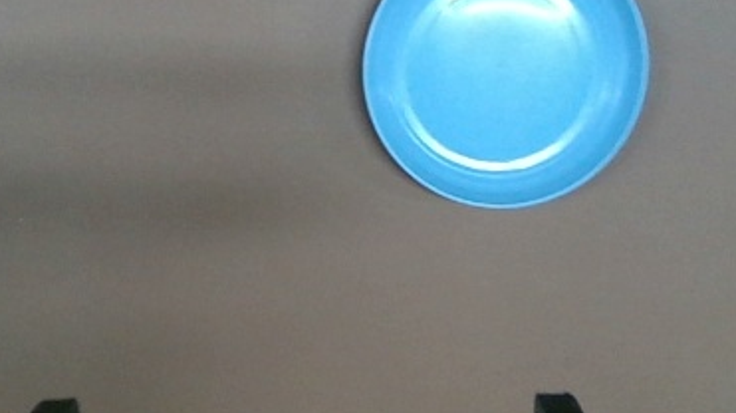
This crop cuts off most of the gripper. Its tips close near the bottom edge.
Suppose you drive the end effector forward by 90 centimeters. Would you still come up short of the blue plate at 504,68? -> nope
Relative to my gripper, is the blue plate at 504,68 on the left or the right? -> Right for the blue plate at 504,68.
